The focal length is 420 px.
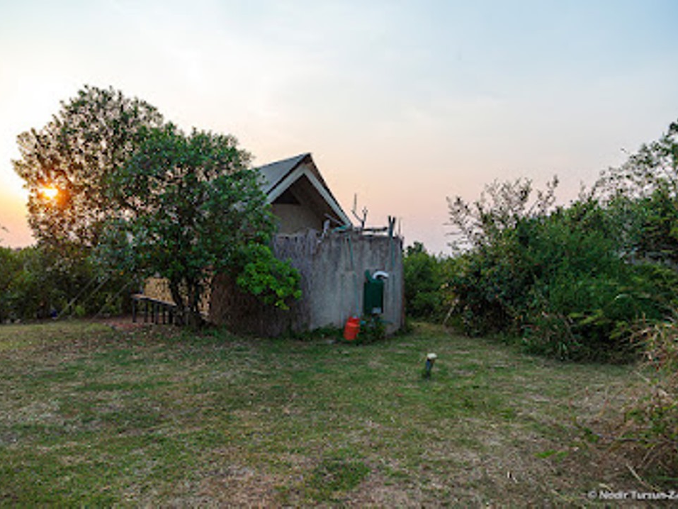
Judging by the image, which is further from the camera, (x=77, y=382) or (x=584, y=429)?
(x=77, y=382)

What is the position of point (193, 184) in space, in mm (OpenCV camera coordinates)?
(-3101, -1487, 8928)

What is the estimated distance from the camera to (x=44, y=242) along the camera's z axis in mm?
12897

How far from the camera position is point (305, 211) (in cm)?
1359

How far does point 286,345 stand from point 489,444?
17.5 feet

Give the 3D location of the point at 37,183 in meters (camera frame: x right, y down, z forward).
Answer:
(-9.30, -2.20, 12.76)

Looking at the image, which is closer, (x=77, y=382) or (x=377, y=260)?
(x=77, y=382)

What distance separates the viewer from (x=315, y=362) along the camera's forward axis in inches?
290

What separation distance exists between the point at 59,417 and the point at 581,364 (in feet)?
26.3

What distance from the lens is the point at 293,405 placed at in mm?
5004

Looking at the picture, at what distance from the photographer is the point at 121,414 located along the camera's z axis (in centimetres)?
455

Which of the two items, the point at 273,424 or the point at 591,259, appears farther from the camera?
the point at 591,259

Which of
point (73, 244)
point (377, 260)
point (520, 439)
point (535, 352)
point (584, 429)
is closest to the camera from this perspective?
point (584, 429)

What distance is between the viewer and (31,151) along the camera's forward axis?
1254 centimetres

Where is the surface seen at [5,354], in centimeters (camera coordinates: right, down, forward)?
(-604, 180, 746)

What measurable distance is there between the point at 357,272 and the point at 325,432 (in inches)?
233

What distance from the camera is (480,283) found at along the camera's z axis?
10.7 meters

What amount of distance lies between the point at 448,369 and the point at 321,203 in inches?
283

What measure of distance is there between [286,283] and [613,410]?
5846 millimetres

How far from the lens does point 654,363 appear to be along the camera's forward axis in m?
3.42

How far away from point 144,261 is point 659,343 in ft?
27.6

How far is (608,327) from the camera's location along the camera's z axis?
8.09 meters

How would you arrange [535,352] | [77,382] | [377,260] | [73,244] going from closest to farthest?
[77,382] < [535,352] < [377,260] < [73,244]
